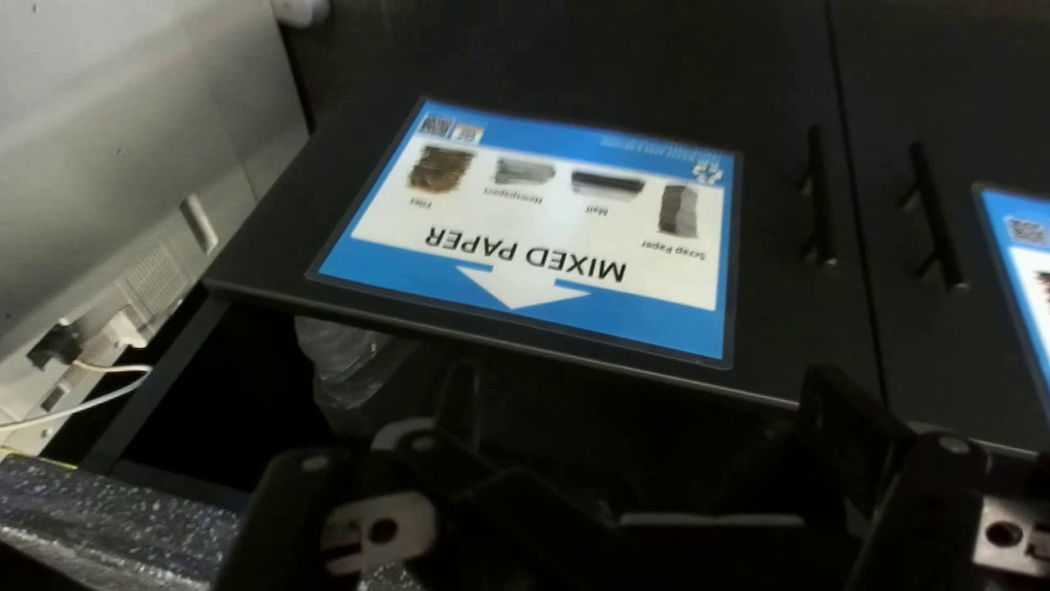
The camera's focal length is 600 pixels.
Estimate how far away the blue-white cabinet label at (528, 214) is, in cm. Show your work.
True span: about 28.3 cm
Endpoints: (372, 178), (730, 261)
Span in the image = sqrt((730 - 372)^2 + (261 - 178)^2) = 367 px
Distance from the camera = focal length * true span / span in the image = 600 * 28.3 / 367 = 46.3 cm
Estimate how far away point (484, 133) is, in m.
0.527
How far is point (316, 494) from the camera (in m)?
0.098
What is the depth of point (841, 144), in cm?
52.8
